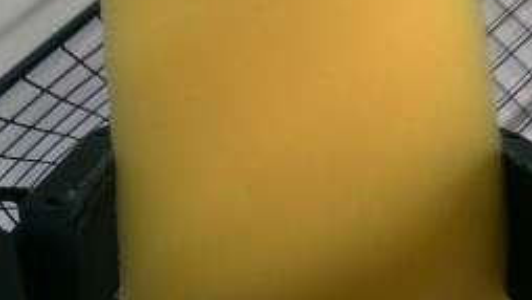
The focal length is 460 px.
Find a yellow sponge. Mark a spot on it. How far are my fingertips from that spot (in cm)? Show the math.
Where the fingertips would meet: pixel (298, 148), depth ≈ 11.4 cm
Yellow sponge: pixel (302, 158), depth ≈ 7.2 cm
Forward = object depth - fingertip depth = 7.2 - 11.4 = -4.2 cm
Right of the fingertips ≈ -0.3 cm
Down from the fingertips ≈ -0.1 cm
Total distance = sqrt(forward^2 + right^2 + down^2) = sqrt((-4.2)^2 + (-0.3)^2 + (-0.1)^2) = 4.2 cm
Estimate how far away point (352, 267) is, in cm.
7.2
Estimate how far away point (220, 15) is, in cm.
7.2
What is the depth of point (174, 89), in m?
0.072
